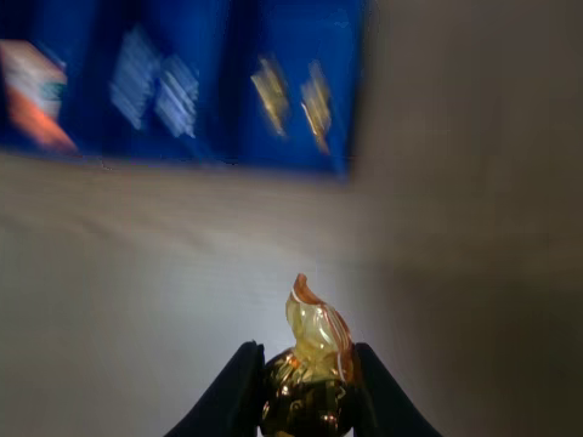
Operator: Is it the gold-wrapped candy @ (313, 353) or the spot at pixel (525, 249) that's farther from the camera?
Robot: Looks like the spot at pixel (525, 249).
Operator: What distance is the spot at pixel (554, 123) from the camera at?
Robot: It's 0.292 m away.
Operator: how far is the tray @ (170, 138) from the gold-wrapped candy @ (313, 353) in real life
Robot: Somewhere around 0.266 m.
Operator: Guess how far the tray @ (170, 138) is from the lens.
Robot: About 0.312 m from the camera.
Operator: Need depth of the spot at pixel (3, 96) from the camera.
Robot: The depth is 0.344 m.
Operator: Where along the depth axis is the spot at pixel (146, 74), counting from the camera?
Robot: Its depth is about 0.327 m.
